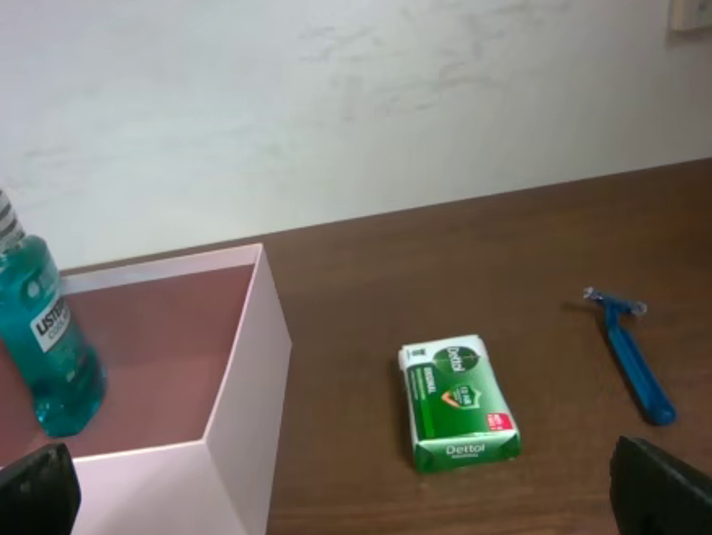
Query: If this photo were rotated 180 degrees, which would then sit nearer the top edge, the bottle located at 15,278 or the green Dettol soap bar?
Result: The green Dettol soap bar
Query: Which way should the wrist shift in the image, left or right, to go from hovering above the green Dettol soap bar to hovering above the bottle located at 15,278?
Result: Left
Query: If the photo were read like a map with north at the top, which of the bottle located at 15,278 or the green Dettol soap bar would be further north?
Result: The bottle
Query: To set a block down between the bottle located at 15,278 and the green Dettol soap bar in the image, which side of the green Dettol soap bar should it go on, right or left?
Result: Left
